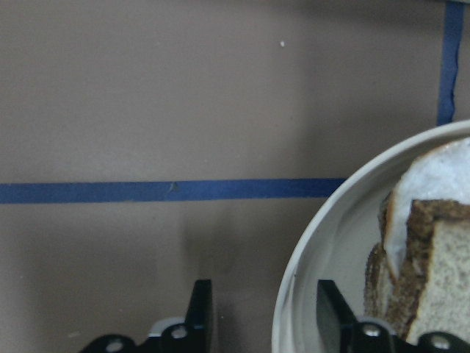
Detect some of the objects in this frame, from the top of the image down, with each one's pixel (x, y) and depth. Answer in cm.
- bread slice: [443, 172], 15.2 cm
- white plate: [336, 244], 17.8 cm
- bread slice: [431, 292], 13.6 cm

